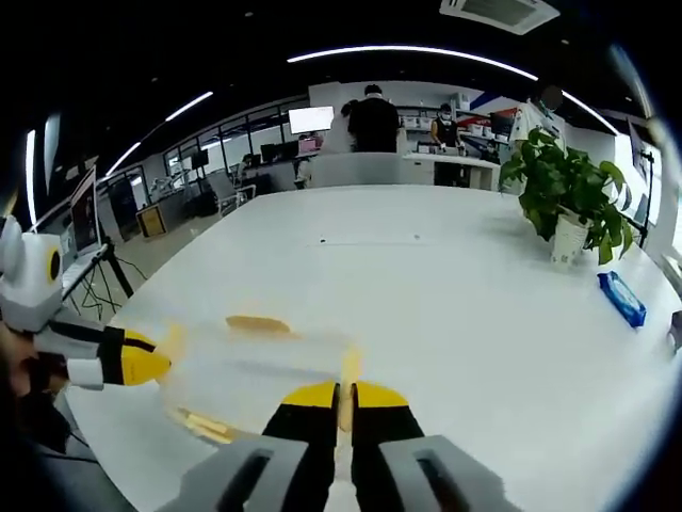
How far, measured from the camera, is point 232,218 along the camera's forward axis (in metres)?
0.79

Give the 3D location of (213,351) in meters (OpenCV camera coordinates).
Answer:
(-0.176, 0.107, 0.254)

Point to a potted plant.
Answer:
(565, 203)

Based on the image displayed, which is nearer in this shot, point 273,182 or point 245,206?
point 245,206

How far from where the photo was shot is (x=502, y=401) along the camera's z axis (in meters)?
0.16

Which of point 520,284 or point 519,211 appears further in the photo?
point 519,211

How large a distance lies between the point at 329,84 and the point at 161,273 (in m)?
4.26

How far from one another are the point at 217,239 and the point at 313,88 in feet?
13.50

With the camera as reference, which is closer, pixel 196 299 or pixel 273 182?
pixel 196 299

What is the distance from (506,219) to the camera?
0.57 meters

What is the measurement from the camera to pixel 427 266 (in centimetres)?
38.5

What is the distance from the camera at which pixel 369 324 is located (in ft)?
0.93

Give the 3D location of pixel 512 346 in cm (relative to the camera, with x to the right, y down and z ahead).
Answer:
(21.4, 9.3, 21.5)

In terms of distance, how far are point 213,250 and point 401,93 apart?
4.25 meters

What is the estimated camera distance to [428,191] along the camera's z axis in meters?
0.86

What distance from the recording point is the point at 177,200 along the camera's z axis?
3.46m

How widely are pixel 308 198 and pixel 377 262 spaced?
1.920 feet

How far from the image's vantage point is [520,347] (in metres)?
0.21
